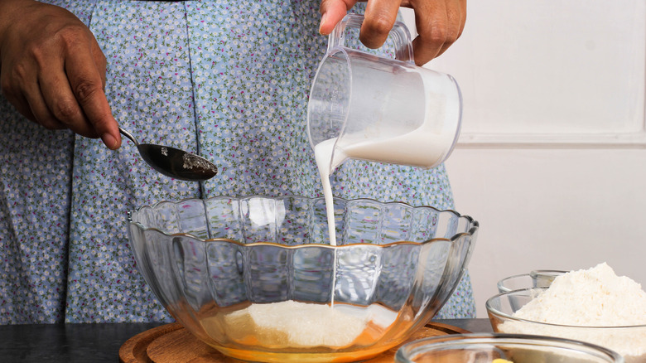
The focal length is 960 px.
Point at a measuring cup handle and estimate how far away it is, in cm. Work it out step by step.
Pixel: (356, 24)
Opposite edges: (334, 29), (412, 44)
Size in pixels = sqrt((412 - 334)**2 + (44 - 29)**2) = 79 px
Actual size ~ 5.4 cm
Distance = focal length * actual size / size in pixels = 960 * 5.4 / 79 = 65.6 cm
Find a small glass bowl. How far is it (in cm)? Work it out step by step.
Pixel: (529, 280)
Opposite edges: (498, 287), (566, 272)
Size in pixels = sqrt((566 - 498)**2 + (287 - 272)**2) = 70 px
Actual size ~ 4.7 cm
Distance = focal length * actual size / size in pixels = 960 * 4.7 / 70 = 64.5 cm
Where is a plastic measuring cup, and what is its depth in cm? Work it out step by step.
Pixel: (382, 105)
Opposite edges: (314, 79), (458, 133)
Size in pixels = sqrt((458 - 314)**2 + (133 - 79)**2) = 154 px
Actual size ~ 10.2 cm
Distance = focal length * actual size / size in pixels = 960 * 10.2 / 154 = 63.6 cm
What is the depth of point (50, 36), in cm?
76.8
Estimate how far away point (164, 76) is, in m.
0.856
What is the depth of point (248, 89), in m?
0.860
